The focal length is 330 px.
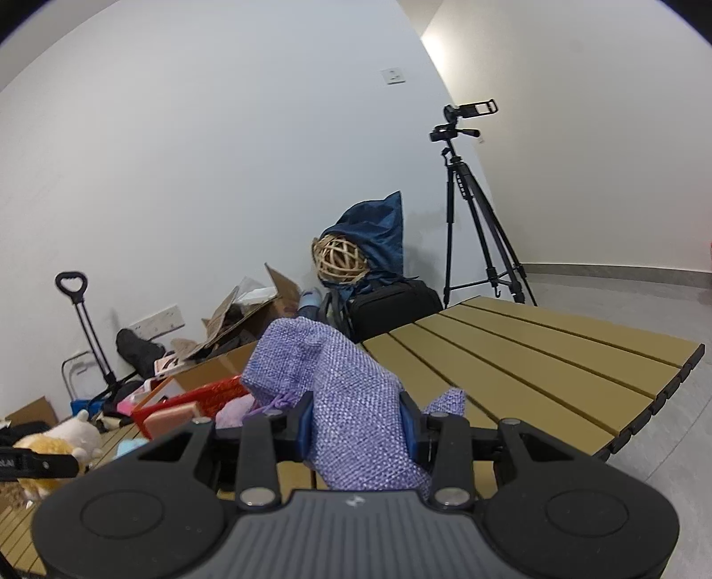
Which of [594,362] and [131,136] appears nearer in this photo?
[594,362]

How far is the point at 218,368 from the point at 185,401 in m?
0.232

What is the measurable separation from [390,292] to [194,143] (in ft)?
3.387

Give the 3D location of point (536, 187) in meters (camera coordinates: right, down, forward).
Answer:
(1.432, -1.072, 2.213)

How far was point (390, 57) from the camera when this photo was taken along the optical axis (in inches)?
45.86

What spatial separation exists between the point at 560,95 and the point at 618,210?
0.872m

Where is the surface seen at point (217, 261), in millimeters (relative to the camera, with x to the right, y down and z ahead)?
(-545, -234, 1197)

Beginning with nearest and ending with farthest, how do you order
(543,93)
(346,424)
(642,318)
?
1. (346,424)
2. (642,318)
3. (543,93)

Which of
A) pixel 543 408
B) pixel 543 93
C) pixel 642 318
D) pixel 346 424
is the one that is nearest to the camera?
pixel 346 424

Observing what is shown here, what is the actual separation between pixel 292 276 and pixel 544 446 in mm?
1229

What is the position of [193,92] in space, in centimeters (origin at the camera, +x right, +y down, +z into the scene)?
(-72.6, -101.1, 106.7)

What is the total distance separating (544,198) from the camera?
2194 millimetres

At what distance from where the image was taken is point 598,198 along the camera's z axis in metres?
1.688

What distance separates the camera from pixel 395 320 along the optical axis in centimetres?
89.9

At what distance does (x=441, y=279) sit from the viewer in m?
1.339

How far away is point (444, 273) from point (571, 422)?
3.814ft

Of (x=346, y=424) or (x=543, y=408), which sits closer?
(x=346, y=424)

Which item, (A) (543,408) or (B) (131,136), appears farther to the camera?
(B) (131,136)

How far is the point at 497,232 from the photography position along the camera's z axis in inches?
36.23

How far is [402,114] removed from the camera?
1.215 metres

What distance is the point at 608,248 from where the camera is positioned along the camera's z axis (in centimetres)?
177.8

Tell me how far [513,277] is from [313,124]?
38.15 inches

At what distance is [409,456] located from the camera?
0.101 m
